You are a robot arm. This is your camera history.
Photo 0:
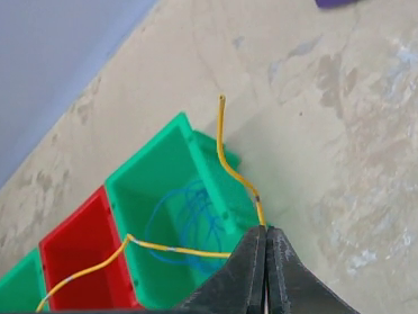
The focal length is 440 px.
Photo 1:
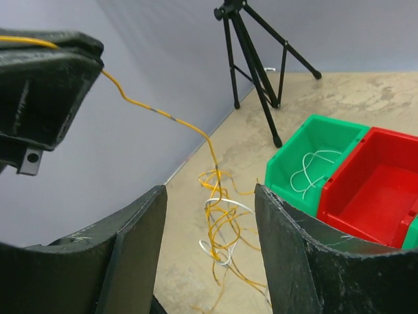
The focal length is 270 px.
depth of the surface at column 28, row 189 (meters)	0.618
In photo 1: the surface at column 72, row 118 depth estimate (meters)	0.152
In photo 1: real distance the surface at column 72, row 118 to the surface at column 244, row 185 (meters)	0.491
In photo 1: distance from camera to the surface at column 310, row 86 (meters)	0.732
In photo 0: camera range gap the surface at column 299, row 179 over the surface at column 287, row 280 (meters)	0.331
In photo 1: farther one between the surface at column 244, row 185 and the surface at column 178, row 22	surface at column 178, row 22
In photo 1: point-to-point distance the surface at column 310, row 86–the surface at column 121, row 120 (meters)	0.516
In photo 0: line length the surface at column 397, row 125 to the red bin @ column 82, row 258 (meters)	0.390
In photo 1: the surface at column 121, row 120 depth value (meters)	0.712
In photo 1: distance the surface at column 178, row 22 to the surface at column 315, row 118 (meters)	0.473
